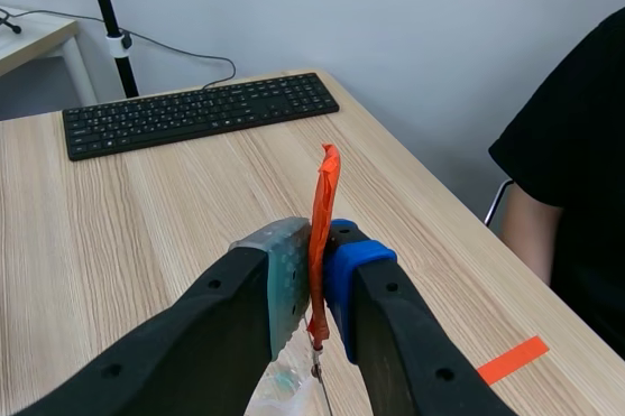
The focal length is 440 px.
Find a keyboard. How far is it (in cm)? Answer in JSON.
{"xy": [141, 122], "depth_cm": 66.2}
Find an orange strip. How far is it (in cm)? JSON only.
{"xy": [525, 352], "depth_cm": 46.5}
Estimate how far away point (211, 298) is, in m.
0.08
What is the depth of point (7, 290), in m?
0.46
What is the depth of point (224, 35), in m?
0.85
